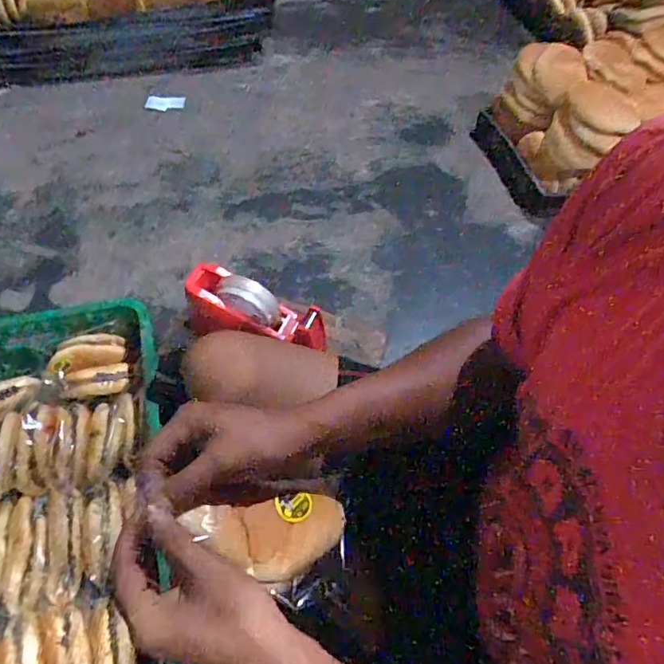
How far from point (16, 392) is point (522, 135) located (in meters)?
1.21

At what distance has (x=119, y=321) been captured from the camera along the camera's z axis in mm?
947

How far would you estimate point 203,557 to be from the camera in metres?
0.35

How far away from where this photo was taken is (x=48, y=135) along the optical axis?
1.36m

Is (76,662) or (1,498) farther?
(1,498)

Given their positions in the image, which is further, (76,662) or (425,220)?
(425,220)

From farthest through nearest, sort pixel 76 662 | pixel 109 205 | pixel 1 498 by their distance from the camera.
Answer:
pixel 109 205, pixel 1 498, pixel 76 662

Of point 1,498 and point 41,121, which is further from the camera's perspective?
point 41,121

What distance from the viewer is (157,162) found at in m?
1.39

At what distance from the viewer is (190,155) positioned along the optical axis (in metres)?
1.39

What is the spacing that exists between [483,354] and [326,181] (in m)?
1.00

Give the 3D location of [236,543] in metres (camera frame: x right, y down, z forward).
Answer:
(-0.070, 0.153, 0.386)

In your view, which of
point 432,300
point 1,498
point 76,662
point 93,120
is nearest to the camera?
point 76,662

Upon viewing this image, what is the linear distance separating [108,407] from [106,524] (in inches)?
7.95

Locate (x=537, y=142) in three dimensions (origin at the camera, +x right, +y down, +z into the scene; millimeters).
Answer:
(495, -457, 1271)

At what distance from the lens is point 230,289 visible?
0.71 metres

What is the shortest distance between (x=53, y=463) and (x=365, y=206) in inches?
35.07

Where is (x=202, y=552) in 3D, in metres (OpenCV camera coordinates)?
(-0.087, 0.148, 0.356)

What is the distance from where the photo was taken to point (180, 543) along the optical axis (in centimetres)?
35.1

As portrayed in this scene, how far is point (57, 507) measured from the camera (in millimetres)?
806

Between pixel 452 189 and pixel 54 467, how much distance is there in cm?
108.4

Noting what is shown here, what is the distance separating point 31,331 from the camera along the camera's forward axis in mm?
938

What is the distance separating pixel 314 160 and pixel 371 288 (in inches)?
16.72
